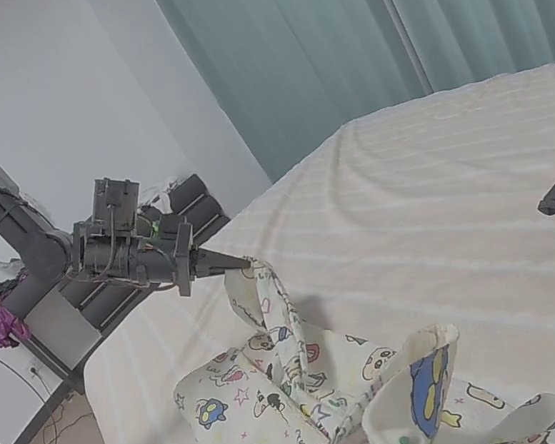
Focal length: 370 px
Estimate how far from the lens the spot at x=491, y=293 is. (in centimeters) About 33.7 cm
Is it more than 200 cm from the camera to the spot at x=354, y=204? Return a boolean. False
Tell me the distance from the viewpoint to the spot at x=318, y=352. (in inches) About 16.4 in
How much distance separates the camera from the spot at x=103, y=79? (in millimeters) About 2525 mm
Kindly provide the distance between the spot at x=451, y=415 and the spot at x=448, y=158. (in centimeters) About 59.1 cm
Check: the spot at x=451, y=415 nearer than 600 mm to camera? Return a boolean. True
